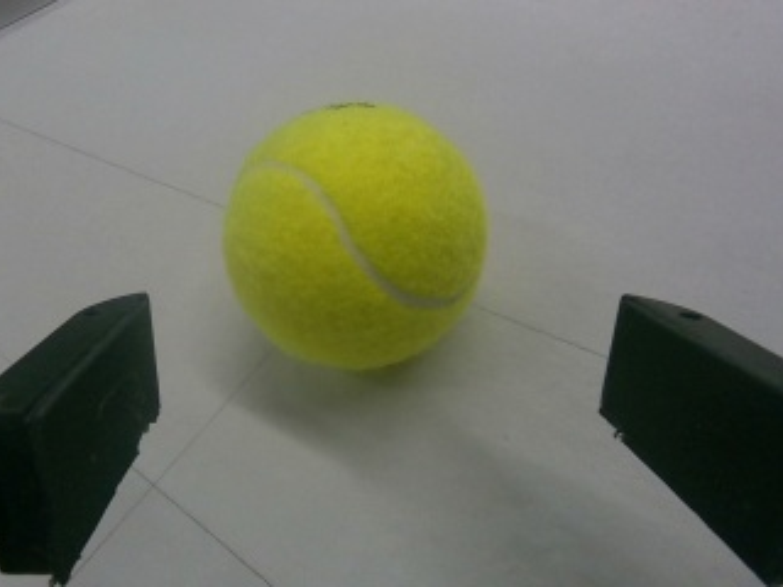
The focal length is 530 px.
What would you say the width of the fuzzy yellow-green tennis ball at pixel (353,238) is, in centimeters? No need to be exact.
~6cm
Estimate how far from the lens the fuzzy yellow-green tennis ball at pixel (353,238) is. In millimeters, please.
~108mm
